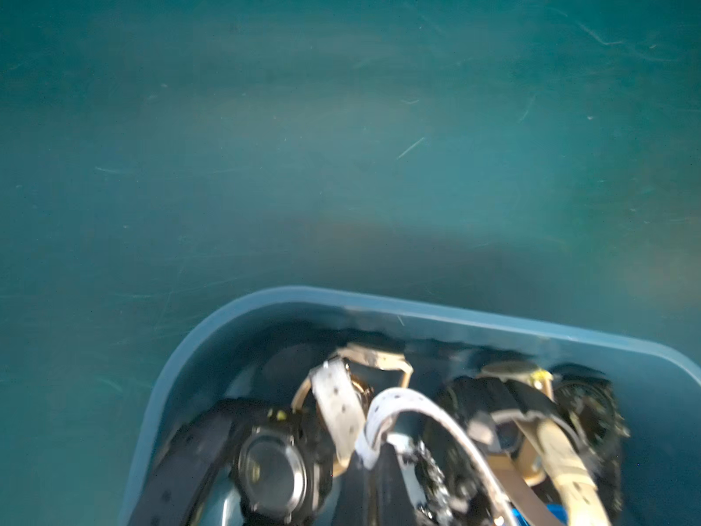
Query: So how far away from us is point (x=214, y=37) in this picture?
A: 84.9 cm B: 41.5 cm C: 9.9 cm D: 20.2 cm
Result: D: 20.2 cm
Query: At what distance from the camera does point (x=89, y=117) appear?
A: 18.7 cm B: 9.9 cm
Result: A: 18.7 cm
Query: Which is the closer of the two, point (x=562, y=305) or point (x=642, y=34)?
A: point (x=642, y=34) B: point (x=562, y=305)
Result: B: point (x=562, y=305)
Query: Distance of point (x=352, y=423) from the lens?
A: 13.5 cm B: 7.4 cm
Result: A: 13.5 cm
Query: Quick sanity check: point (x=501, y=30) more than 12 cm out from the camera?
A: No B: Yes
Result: B: Yes
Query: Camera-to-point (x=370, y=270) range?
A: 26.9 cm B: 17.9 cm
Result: B: 17.9 cm
